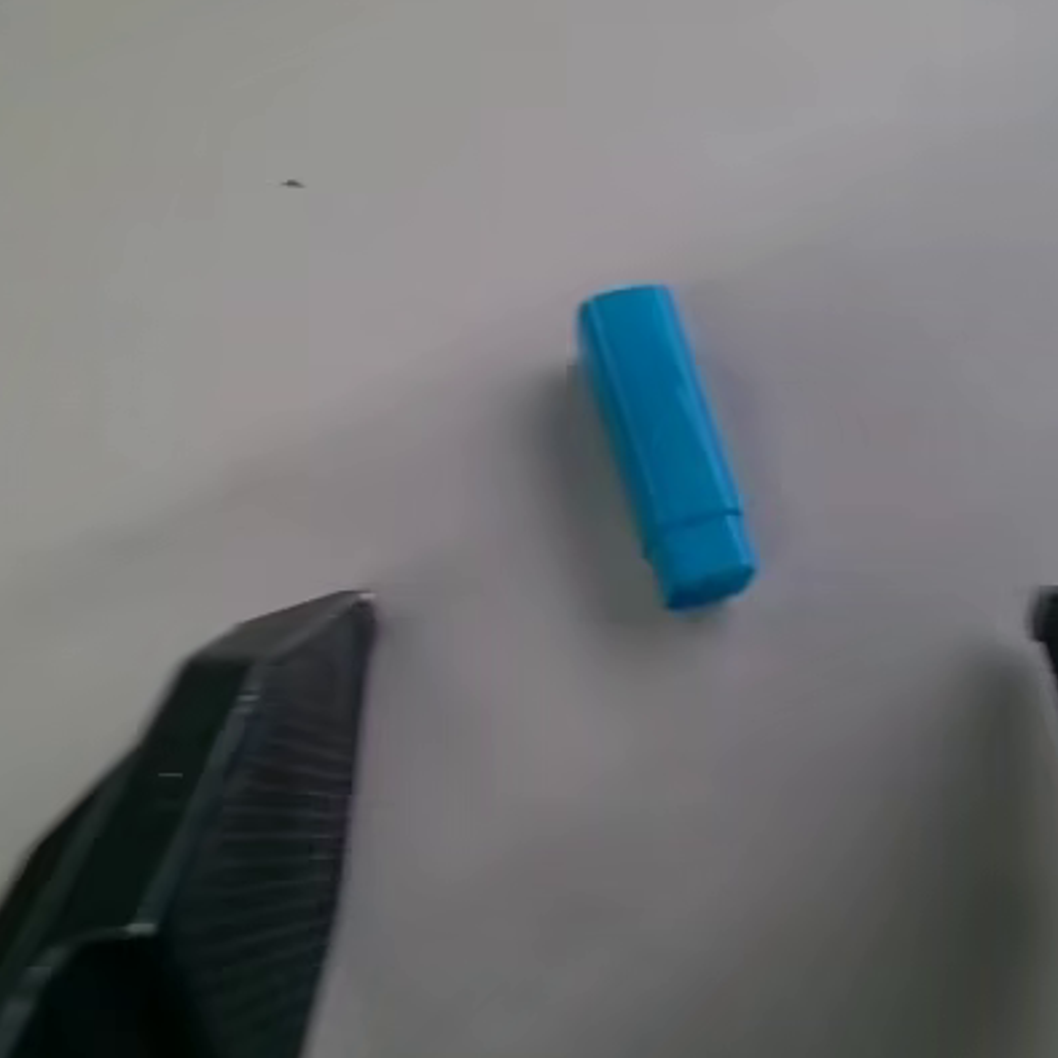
How long is the cap, as best you can tell (mm)?
Answer: 35 mm.
From this photo, how wide is the cap (mm)?
Answer: 11 mm.
Depth reading at the cap (mm)?
Answer: 107 mm.
